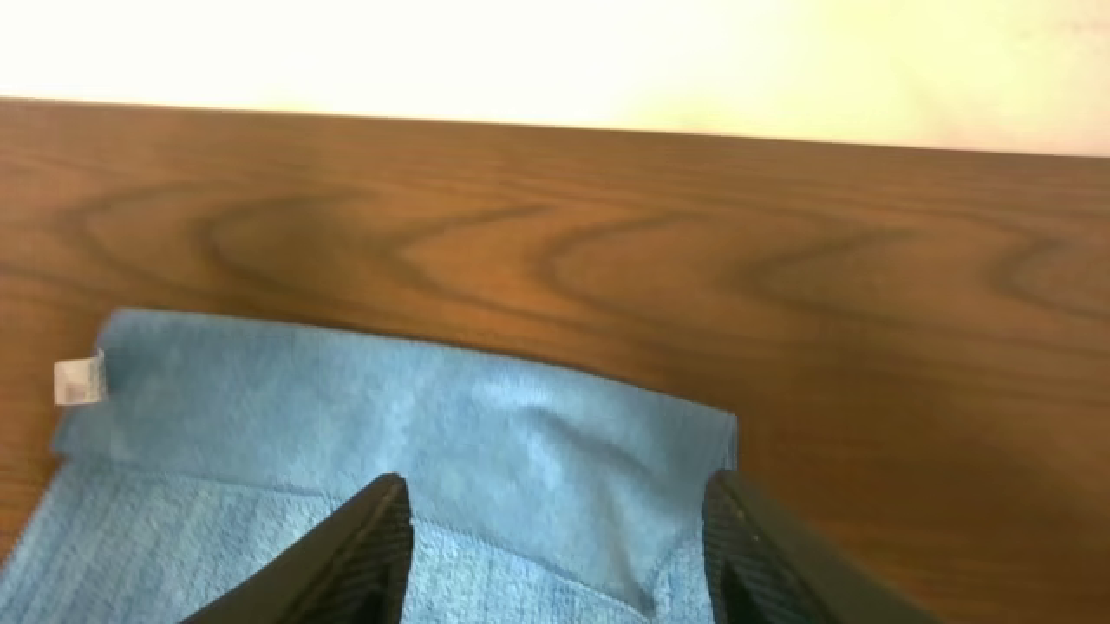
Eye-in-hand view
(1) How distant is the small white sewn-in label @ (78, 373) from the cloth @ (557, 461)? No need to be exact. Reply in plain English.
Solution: Looks like 25cm.
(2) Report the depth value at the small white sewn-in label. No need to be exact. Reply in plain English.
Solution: 28cm or so.
